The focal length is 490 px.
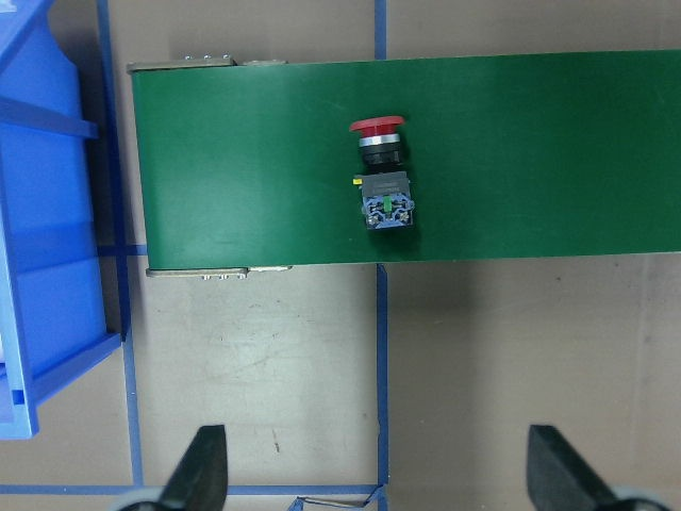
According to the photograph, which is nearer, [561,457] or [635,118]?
[561,457]

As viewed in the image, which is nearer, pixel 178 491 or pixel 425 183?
pixel 178 491

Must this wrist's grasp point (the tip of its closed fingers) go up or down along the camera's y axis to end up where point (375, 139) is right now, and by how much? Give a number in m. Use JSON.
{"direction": "up", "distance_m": 0.145}

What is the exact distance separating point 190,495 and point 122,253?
38.5cm

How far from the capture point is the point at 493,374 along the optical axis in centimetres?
46.5

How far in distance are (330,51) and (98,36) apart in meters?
0.20

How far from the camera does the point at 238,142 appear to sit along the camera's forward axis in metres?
0.37

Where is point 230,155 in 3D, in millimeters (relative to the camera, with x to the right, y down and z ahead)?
(-86, -77, 374)

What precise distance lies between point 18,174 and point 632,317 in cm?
51.8

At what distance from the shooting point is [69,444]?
480 mm

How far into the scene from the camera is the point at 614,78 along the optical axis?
363 mm

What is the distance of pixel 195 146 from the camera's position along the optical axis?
373 millimetres

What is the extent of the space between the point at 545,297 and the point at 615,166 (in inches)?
5.33

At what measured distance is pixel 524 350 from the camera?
46.2cm

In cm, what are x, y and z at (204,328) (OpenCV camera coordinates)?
(-13.0, 6.6, 46.3)

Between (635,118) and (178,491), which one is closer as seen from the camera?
(178,491)

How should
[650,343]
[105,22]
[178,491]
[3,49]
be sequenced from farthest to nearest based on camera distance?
1. [650,343]
2. [105,22]
3. [3,49]
4. [178,491]

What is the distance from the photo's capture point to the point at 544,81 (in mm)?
364

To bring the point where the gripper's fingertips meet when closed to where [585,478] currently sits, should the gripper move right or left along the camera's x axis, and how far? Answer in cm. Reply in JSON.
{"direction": "right", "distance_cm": 4.4}

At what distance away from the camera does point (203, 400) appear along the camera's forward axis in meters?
0.47

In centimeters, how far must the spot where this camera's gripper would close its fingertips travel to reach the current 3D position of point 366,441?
33.7

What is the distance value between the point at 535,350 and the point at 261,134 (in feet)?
1.03

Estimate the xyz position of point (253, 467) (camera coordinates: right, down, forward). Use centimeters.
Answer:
(-8.7, 20.5, 48.1)

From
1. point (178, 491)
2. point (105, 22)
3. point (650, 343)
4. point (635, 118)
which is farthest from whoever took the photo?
point (650, 343)

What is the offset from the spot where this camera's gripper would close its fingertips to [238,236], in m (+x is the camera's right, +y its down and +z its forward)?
(-0.093, -0.074, 0.222)

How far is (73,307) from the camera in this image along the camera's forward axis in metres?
0.41

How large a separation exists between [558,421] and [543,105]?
0.963 ft
